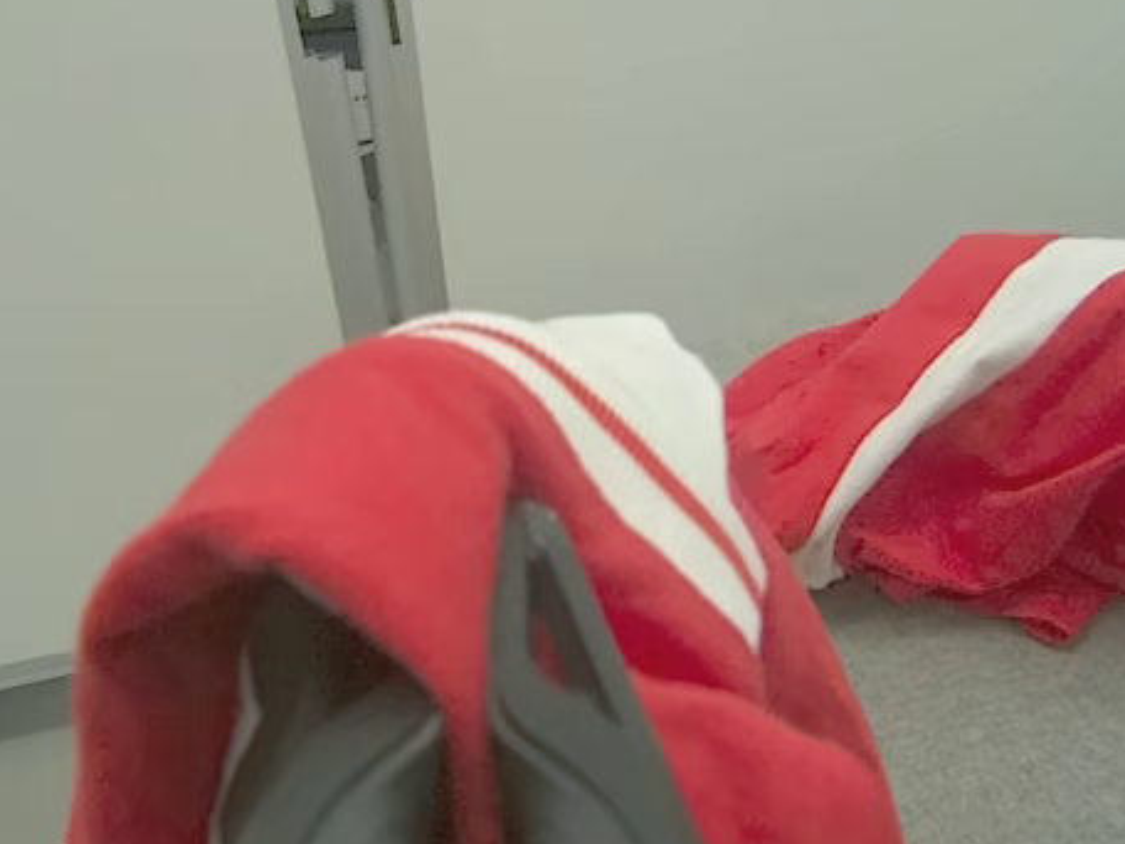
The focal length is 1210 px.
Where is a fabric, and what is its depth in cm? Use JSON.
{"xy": [1069, 428], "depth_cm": 31.9}
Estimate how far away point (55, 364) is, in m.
0.810
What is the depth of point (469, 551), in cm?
9.8
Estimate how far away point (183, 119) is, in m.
0.761
